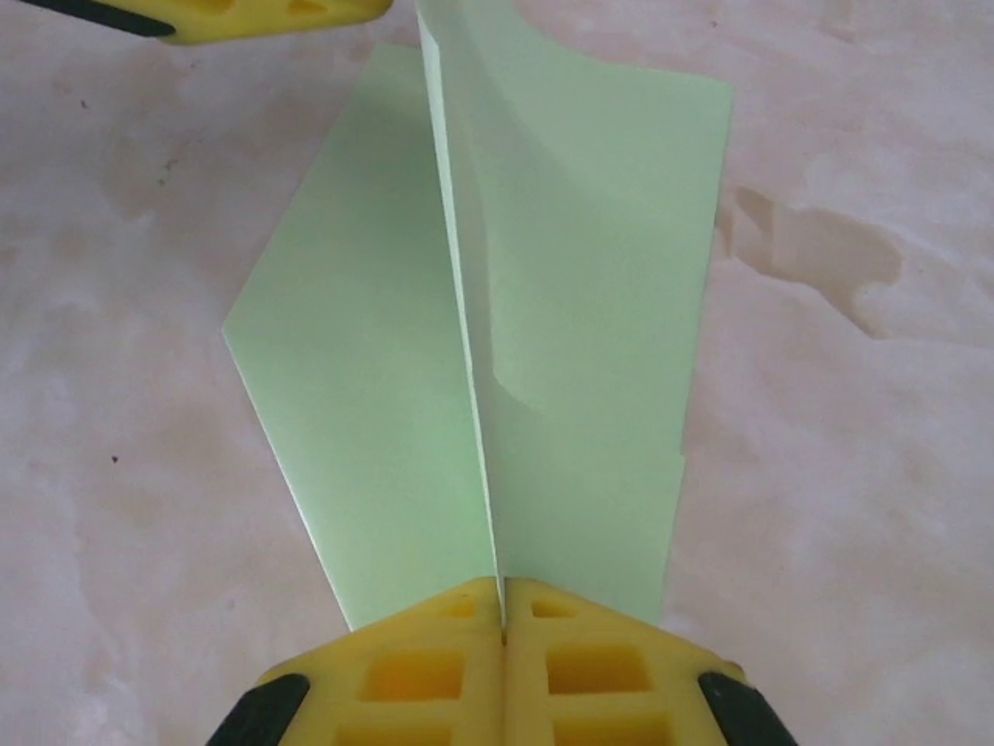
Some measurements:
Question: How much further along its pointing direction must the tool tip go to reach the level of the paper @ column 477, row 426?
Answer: About 0.034m, forward only.

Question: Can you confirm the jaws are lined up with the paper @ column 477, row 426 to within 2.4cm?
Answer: yes

